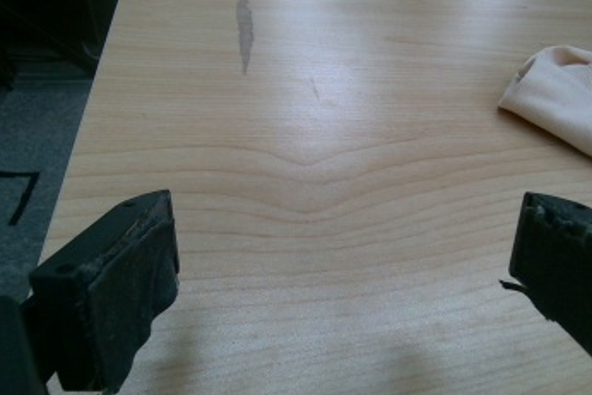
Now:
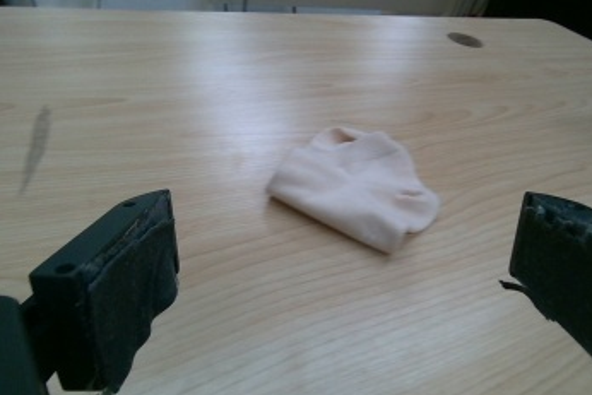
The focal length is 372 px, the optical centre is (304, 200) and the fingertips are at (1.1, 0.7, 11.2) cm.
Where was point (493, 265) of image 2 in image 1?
out of view
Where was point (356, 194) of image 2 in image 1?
out of view
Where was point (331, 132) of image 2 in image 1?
[554, 52]
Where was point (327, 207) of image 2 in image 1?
[586, 125]
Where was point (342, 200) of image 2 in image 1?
out of view
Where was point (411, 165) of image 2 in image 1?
out of view
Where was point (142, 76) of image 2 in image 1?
out of view
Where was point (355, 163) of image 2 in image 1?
out of view
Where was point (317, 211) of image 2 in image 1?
[569, 129]
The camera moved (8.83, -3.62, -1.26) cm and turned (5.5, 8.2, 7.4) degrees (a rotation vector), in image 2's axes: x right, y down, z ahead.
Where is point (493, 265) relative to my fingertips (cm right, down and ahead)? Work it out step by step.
Match in image 1: out of view, so can't triangulate
Depth ≈ 21.1 cm
Right of the camera = (x − centre x) × depth ÷ focal length = (493 − 304) × 21.1 ÷ 372 = 10.7 cm
Down from the camera = (y − centre y) × depth ÷ focal length = (265 − 200) × 21.1 ÷ 372 = 3.7 cm
From the fingertips = (right, down, depth) − fingertips = (10.7, 3.7, 21.1) − (1.1, 0.7, 11.2) = (9.6, 3.0, 9.9) cm
Between the fingers? no
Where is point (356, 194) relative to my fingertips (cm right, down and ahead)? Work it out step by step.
Match in image 1: out of view, so can't triangulate
Depth ≈ 21.3 cm
Right of the camera = (x − centre x) × depth ÷ focal length = (356 − 304) × 21.3 ÷ 372 = 3.0 cm
Down from the camera = (y − centre y) × depth ÷ focal length = (194 − 200) × 21.3 ÷ 372 = -0.3 cm
From the fingertips = (right, down, depth) − fingertips = (3.0, -0.3, 21.3) − (1.1, 0.7, 11.2) = (1.9, -1.0, 10.1) cm
Between the fingers? no
